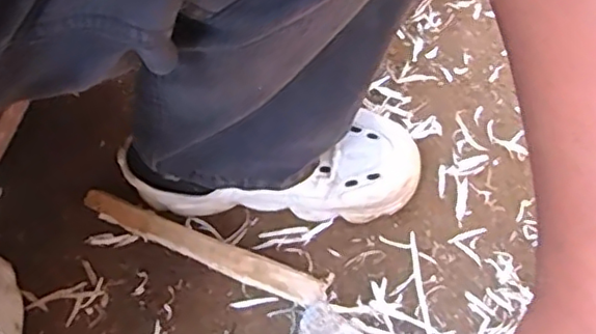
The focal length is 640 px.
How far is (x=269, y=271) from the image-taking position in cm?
58.7

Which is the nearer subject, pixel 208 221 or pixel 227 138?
pixel 227 138

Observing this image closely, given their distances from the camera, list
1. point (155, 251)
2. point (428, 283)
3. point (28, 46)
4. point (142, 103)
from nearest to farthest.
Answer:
point (28, 46), point (142, 103), point (428, 283), point (155, 251)

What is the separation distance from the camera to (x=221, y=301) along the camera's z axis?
2.050 ft

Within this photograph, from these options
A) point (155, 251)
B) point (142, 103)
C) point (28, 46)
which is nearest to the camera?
point (28, 46)

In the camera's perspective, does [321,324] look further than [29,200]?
No

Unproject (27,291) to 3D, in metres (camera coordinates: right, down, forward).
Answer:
(-0.281, 0.130, 0.663)

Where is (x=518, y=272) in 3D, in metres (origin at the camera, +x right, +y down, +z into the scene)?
(0.217, 0.104, 0.629)

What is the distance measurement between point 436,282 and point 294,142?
0.711 feet

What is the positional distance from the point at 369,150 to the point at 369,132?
0.063 feet

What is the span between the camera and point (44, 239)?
67.4 centimetres

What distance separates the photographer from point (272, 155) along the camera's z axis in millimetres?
512

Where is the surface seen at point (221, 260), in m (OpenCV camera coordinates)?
(-0.072, 0.089, 0.606)

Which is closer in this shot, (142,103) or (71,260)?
(142,103)

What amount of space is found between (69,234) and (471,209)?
41.6cm

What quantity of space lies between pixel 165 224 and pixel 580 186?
1.580 feet

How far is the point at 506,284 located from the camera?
619 millimetres

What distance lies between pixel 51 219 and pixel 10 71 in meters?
0.360

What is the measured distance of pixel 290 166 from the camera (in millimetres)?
517

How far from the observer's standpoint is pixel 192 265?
2.113 feet

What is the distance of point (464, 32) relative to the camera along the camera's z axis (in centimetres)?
68.0

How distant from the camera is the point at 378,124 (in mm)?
589

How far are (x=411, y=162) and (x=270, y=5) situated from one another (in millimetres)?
295
